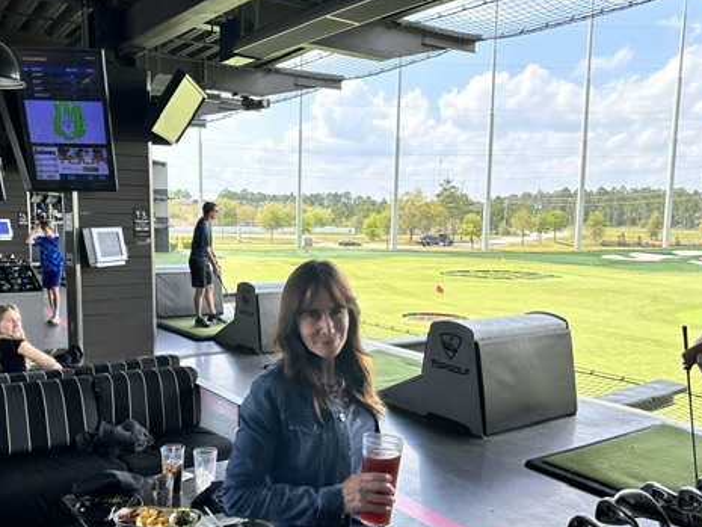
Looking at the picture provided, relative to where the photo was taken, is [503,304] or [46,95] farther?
[503,304]

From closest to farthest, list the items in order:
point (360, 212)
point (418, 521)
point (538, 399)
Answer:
point (418, 521), point (538, 399), point (360, 212)

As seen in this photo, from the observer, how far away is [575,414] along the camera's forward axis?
6258 millimetres

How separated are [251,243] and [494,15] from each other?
18202 mm

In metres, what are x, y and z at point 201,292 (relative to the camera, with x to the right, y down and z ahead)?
(-2.38, 0.46, 10.22)

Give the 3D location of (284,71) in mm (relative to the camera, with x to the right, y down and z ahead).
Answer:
(-909, -2590, 8930)

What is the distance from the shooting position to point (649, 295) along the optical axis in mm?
23999

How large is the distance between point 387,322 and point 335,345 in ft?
55.7

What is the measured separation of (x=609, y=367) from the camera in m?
15.7

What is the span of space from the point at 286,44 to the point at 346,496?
4.98m

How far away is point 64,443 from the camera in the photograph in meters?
3.96

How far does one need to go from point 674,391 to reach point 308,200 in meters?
14.3

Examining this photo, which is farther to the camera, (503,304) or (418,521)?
(503,304)

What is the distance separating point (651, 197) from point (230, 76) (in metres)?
13.3

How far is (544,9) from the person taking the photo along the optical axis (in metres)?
5.78

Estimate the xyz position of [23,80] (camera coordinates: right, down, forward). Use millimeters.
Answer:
(-2393, -1332, 4692)

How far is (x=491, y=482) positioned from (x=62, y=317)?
9.50 m

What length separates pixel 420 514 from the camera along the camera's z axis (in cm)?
407

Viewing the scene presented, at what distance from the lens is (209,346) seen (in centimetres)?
905

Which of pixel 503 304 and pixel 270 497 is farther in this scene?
pixel 503 304

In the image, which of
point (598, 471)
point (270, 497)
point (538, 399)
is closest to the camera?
point (270, 497)

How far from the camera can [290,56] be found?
280 inches

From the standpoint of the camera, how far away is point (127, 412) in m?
4.19
